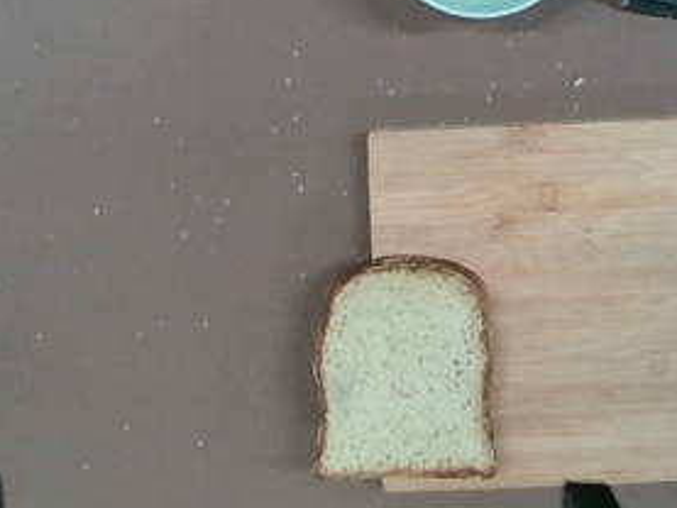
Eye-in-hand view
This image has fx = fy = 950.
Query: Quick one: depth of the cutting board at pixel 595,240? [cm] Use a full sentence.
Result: From the lens, the cutting board at pixel 595,240 is about 58.8 centimeters away.
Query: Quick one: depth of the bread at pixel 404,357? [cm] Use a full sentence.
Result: From the lens, the bread at pixel 404,357 is about 58.3 centimeters away.
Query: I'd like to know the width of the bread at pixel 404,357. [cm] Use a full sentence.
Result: The width of the bread at pixel 404,357 is 10.7 centimeters.
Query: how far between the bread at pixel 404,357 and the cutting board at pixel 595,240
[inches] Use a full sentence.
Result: The distance separating the bread at pixel 404,357 and the cutting board at pixel 595,240 is roughly 5.5 inches.
